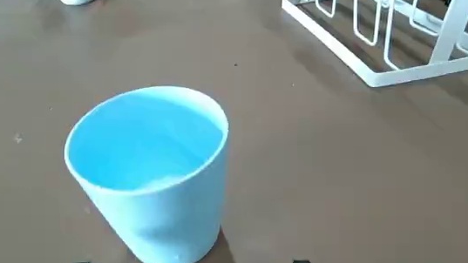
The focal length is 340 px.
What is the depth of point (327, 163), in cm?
24.7
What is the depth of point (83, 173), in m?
0.16
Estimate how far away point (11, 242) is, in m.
0.22
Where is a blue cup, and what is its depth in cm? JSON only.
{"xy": [145, 154], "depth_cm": 20.1}
